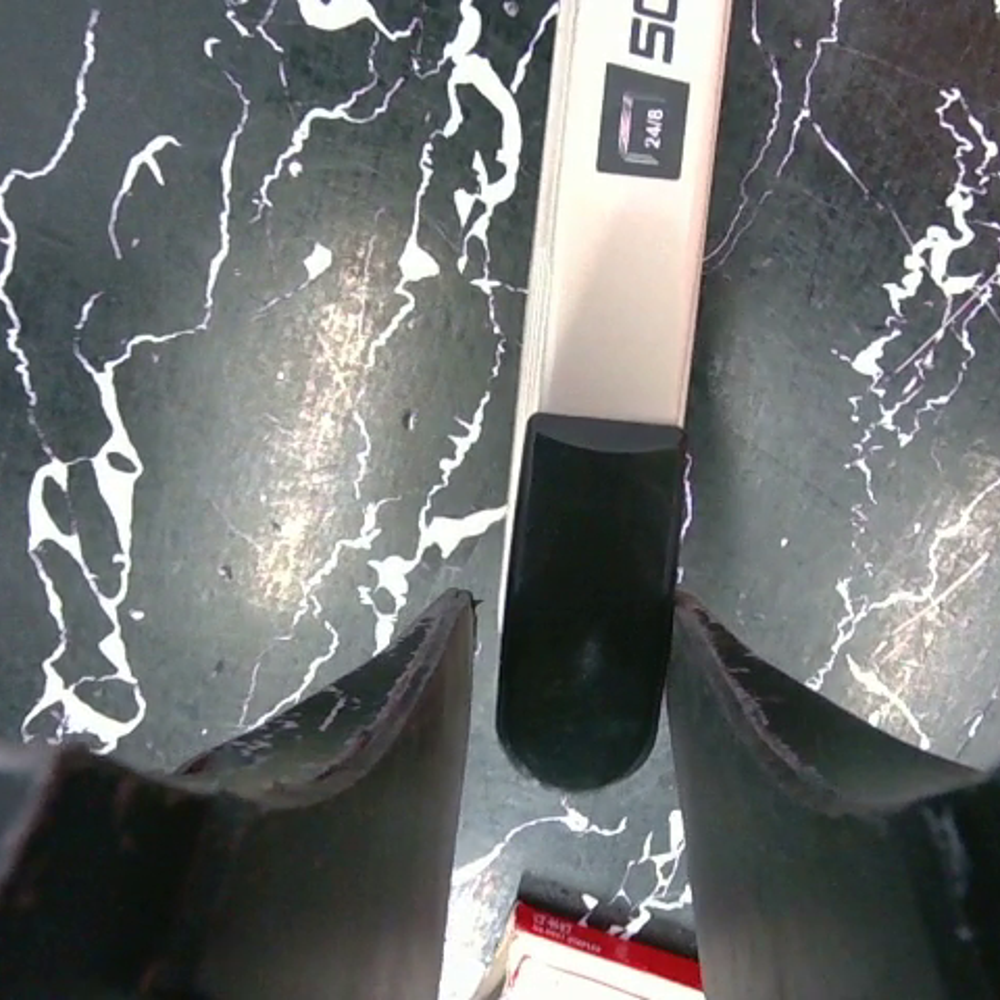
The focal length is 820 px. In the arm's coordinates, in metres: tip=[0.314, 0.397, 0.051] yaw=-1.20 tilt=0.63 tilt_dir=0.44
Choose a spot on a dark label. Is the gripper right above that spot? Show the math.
Dark label: at (644, 109)
Spot straight below the gripper: (571, 615)
Error right in the picture ≈ 0.013 m
Error up in the picture ≈ 0.086 m
Picture right, in the arm's axes = (cos(yaw), sin(yaw)) = (cos(-1.20), sin(-1.20)) = (0.362, -0.932)
Picture up, in the arm's axes = (-sin(yaw), cos(yaw)) = (0.932, 0.362)
Move = error right × picture right + error up × picture up = 0.013 × (0.362, -0.932) + 0.086 × (0.932, 0.362) = (0.085, 0.019) m
New position = tip + move = (0.314, 0.397) + (0.085, 0.019) = (0.399, 0.416) m
Length of the move = √(0.085² + 0.019²) = 0.087 m
Lined up (within 0.02 m)? 0.087 ≥ 0.02, so no
